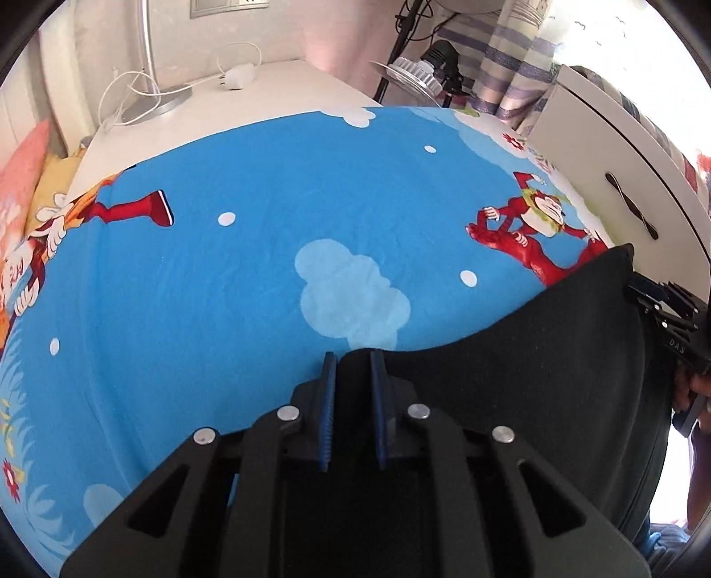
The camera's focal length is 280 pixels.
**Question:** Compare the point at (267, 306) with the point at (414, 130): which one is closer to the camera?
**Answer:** point at (267, 306)

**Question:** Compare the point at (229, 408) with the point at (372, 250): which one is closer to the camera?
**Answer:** point at (229, 408)

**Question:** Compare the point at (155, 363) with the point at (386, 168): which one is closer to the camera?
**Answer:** point at (155, 363)

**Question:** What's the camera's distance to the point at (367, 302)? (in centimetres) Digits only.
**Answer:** 14.3

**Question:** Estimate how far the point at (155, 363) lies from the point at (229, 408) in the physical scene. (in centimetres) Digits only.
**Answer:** 4.6

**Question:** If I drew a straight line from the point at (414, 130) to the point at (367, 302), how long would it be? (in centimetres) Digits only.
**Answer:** 21.9

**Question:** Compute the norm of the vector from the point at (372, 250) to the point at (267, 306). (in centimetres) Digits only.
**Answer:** 6.9

